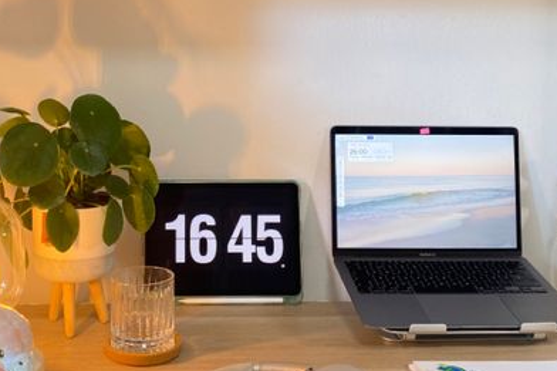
<question>wondering how long the laptop keyboard is
Measure in centimeters. Return JSON.</question>
<answer>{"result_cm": 29}</answer>
<question>how wide is the laptop, more than 20 centimetres? Return JSON.</question>
<answer>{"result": true}</answer>
<question>Tell me the distance from the camera to the laptop. Measure in centimeters. Return JSON.</question>
<answer>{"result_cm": 186}</answer>
